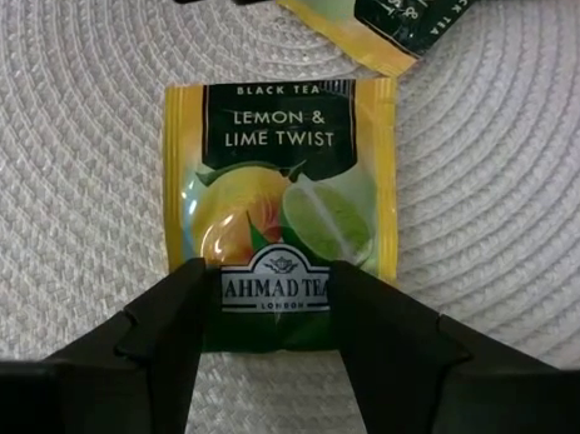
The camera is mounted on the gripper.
How far is the packet at pixel x=278, y=148 in front of your fingers, counting only the gripper's forward direction?
-> 0.011 meters.
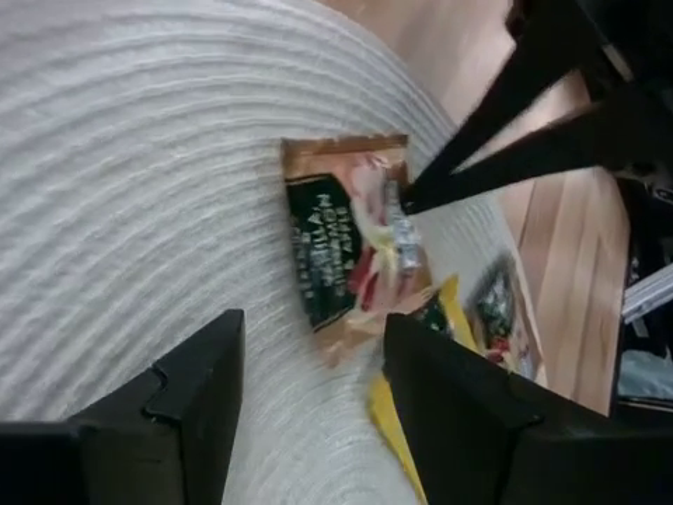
How far is the packet at pixel x=359, y=254 in front of your fingers, counting only the gripper's forward direction?
[a] 0.157 meters
[b] 0.299 meters
[c] 0.043 meters
[d] 0.082 meters
-> [c] 0.043 meters
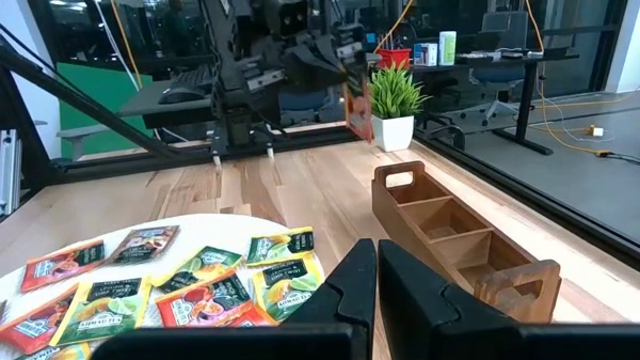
How far is the reddish packet at pixel x=27, y=332 in front of your fingers, counting only the gripper's forward direction?
[a] 0.088 meters
[b] 0.221 meters
[c] 0.139 meters
-> [c] 0.139 meters
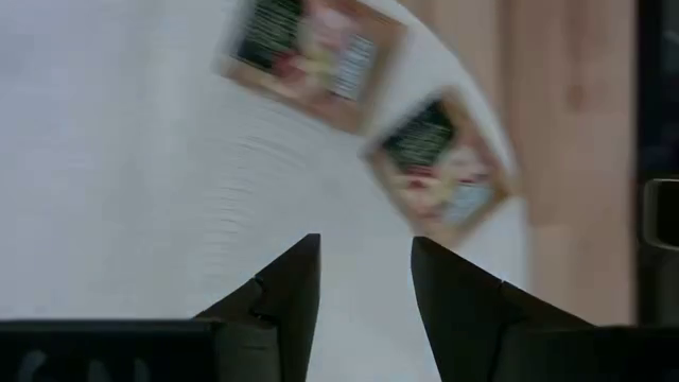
How far is the brown vanilla tea packet at pixel x=314, y=49 in front of your fingers, counting only the gripper's forward direction?
[a] 0.024 meters
[b] 0.050 meters
[c] 0.105 meters
[d] 0.219 meters
-> [c] 0.105 meters
